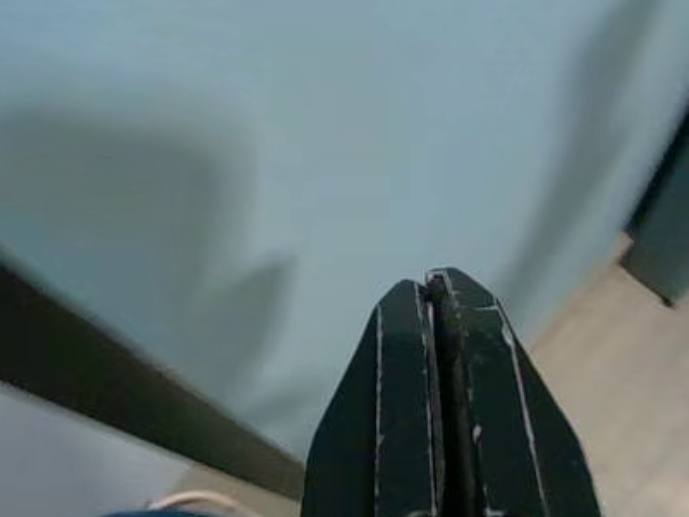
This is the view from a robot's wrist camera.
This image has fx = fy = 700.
Work out how far pixel <614, 392> is from the camera's viewpoint. (Unit: inches) Tell me briefly.
Close to 29.9 inches.
What's the camera depth reading for pixel <686, 395>, in inches? Tell me briefly.
Maybe 29.6 inches.
If I drew a straight line from pixel <679, 292> to pixel <506, 445>, how long would it be, in inches? Tell me briefly.
I get 31.1 inches.
Does the gap between the lens and pixel <495, 377> exceed 2 inches?
Yes
